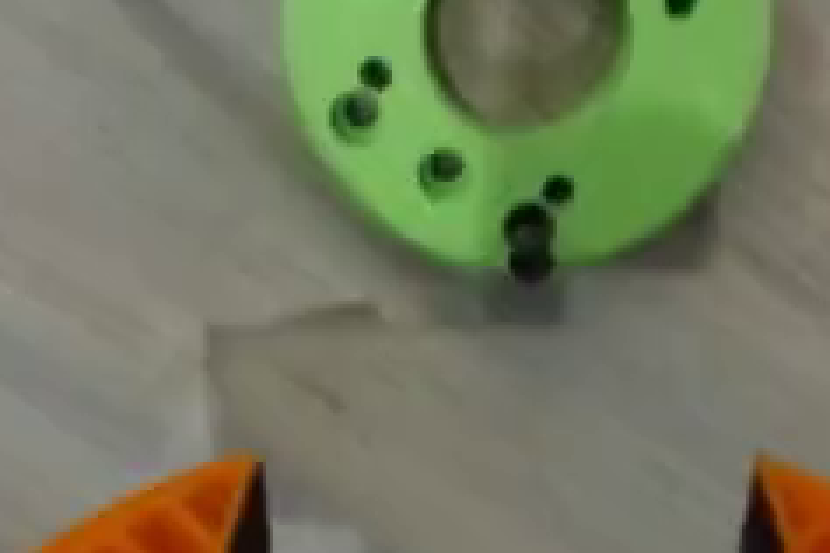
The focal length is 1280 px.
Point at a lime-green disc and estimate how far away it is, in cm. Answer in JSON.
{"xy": [537, 197], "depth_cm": 24.1}
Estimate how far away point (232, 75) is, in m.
0.251
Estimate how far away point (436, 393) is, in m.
0.277
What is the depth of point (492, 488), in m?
0.286
